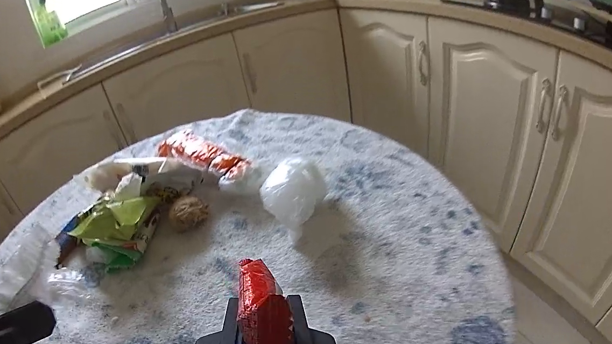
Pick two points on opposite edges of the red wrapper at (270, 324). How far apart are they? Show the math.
Actual span ≈ 1.6 cm
Opposite edges: (239, 326), (292, 324)
Span in pixels = sqrt((292 - 239)^2 + (326 - 324)^2) = 53 px
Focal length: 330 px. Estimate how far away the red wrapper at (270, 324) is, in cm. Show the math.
Depth = focal length * actual span / span in pixels = 330 * 1.6 / 53 = 10.0 cm
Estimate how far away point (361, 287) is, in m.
0.20
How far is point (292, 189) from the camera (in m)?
0.23
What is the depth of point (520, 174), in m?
0.69
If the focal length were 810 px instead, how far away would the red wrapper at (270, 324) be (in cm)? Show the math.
Depth = focal length * actual span / span in pixels = 810 * 1.6 / 53 = 24.5 cm
